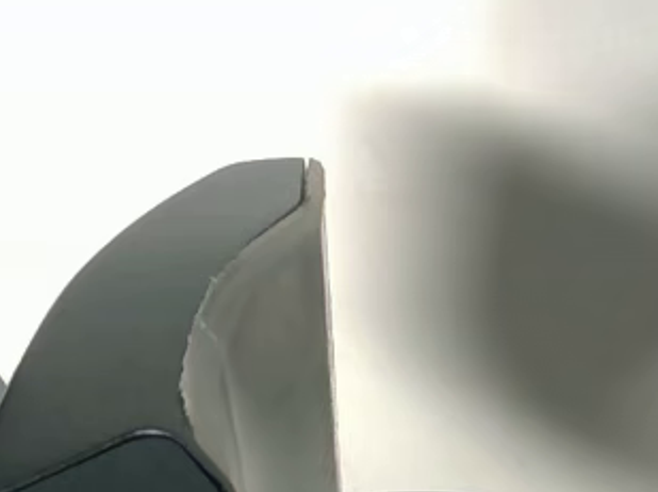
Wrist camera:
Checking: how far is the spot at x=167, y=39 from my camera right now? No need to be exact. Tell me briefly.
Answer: It's roughly 10 inches from the lens.
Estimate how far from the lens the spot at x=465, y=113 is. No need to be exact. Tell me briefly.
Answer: 9 inches from the camera.
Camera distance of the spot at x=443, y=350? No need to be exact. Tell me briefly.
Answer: 11 inches or so.
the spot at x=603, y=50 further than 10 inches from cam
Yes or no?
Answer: No
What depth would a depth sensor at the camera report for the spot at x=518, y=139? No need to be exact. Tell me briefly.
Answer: It's roughly 9 inches from the lens.
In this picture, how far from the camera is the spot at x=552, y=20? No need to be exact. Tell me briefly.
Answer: Somewhere near 9 inches.
